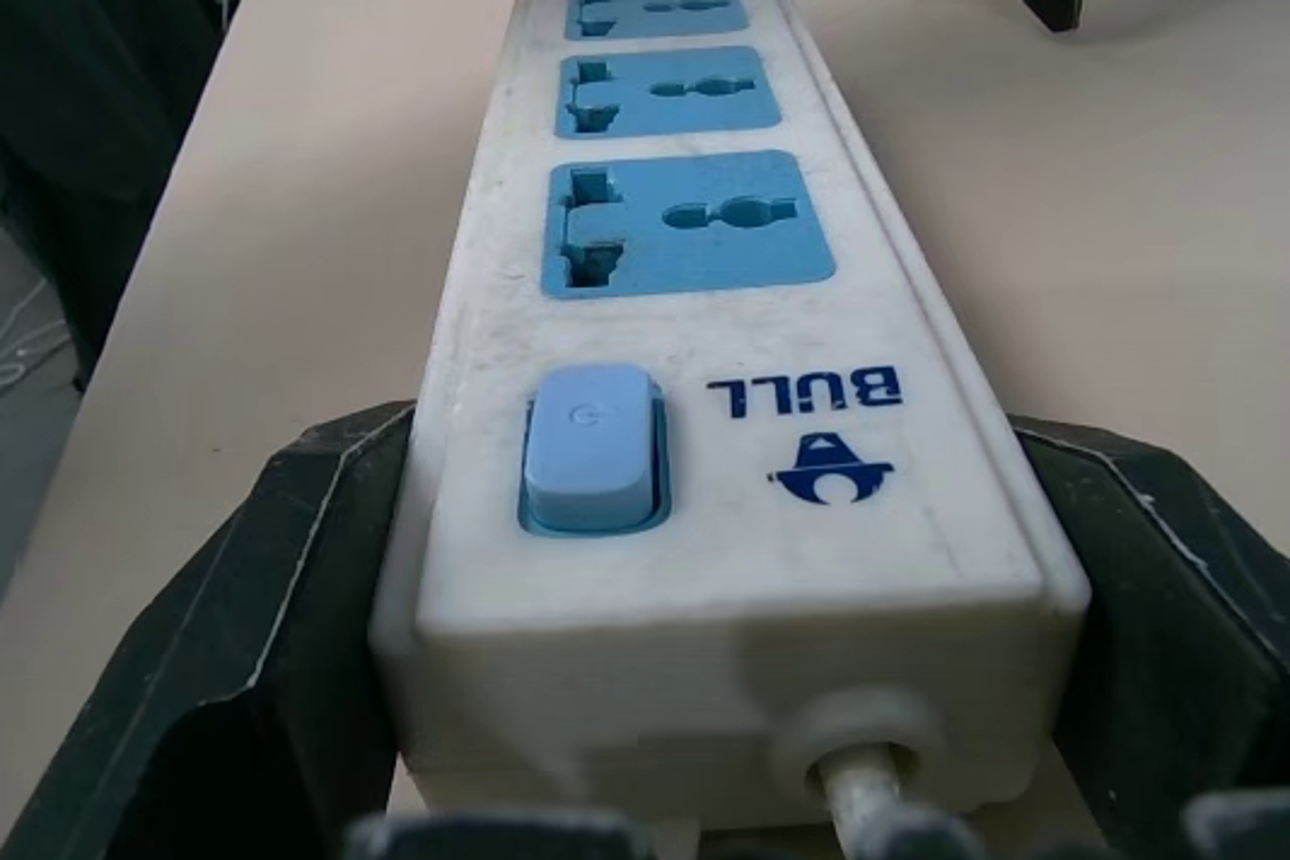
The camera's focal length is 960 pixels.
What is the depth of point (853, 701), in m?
0.071
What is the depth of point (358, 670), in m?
0.067
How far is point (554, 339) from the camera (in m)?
0.093
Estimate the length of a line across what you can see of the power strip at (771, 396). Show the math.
Real span ≈ 5.2 cm
Edge pixels: (427, 369), (1000, 415)
Apparent span = √((1000 − 427)² + (415 − 369)²) = 575 px
